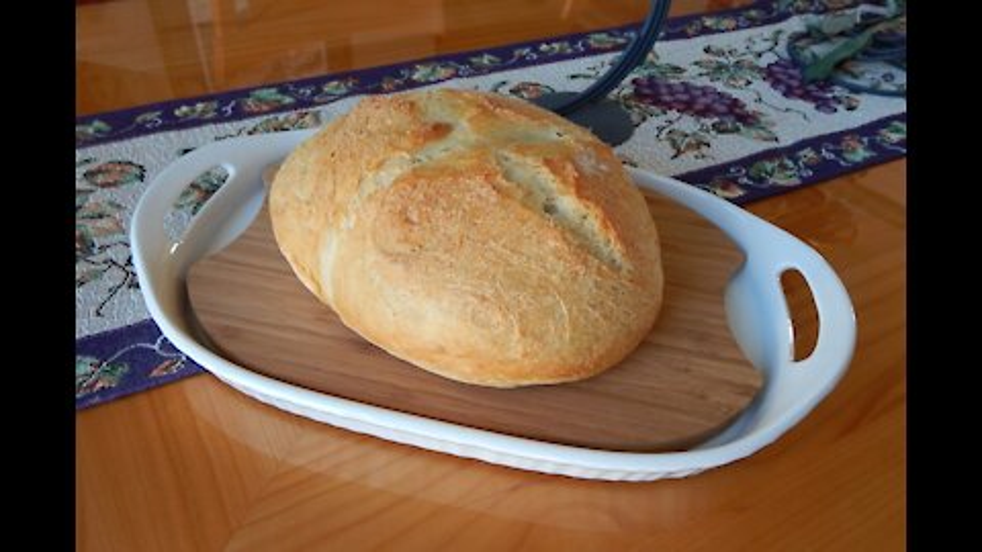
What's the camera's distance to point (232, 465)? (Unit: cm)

Roughly 51.5 cm.

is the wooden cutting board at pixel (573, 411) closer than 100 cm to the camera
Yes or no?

Yes.

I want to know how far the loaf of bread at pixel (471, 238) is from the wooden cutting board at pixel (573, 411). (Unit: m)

Roughly 0.101 m.

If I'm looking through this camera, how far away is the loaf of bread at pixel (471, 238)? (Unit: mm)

Roughly 508 mm.

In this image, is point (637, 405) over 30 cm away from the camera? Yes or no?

Yes.

